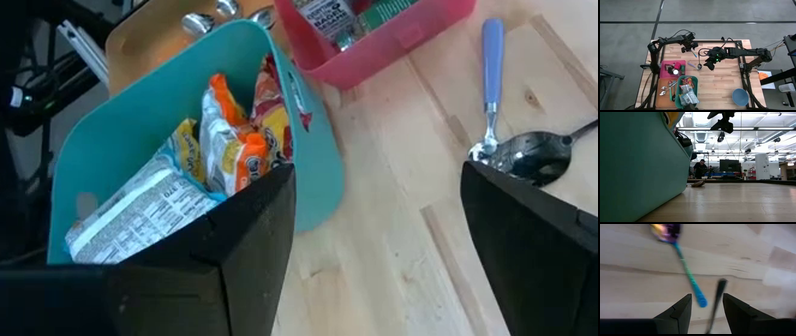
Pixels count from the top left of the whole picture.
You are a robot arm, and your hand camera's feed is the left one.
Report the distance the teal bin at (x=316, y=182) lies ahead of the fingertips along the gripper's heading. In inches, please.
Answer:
About 7.6 in along the axis.
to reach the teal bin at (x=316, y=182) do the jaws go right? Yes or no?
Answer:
no
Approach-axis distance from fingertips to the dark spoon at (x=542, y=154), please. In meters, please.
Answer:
Around 0.177 m forward.
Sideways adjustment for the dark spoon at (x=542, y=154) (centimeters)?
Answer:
Just about 13.7 cm to the right.
